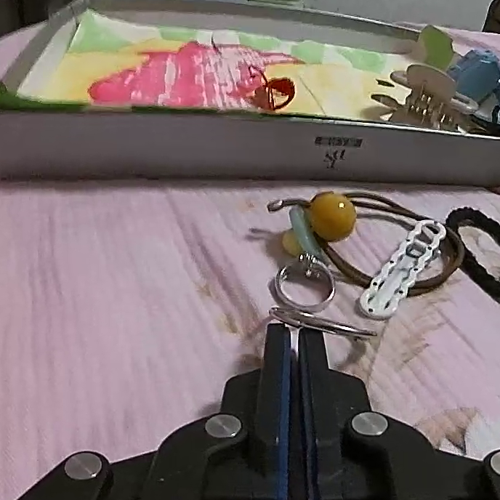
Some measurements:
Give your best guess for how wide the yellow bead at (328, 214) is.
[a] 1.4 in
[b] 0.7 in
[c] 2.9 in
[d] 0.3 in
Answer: [b]
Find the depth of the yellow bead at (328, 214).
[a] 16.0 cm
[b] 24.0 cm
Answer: [a]
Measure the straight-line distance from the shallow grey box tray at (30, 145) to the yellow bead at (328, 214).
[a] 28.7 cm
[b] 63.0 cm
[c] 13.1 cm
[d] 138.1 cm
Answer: [c]
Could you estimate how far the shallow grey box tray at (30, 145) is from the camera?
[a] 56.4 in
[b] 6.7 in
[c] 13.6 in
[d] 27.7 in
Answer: [b]
